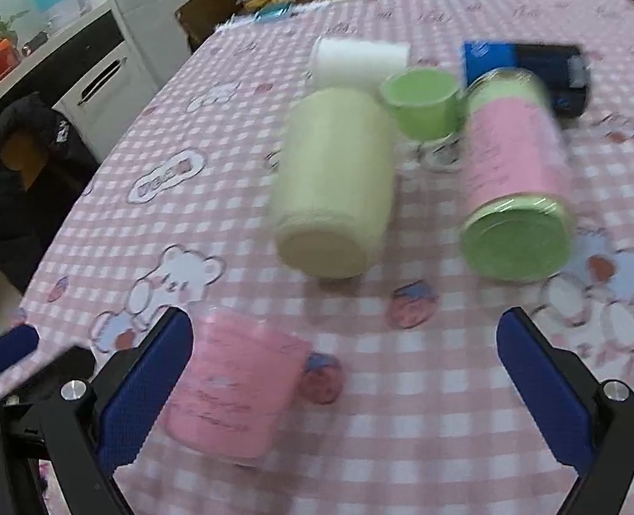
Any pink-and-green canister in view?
Yes.
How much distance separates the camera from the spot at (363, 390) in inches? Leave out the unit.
7.7
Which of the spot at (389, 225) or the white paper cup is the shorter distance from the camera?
spot at (389, 225)
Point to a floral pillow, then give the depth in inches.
Not found.
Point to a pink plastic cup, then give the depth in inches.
(237, 386), 6.3 in
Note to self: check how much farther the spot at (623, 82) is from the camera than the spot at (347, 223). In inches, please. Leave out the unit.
3.1
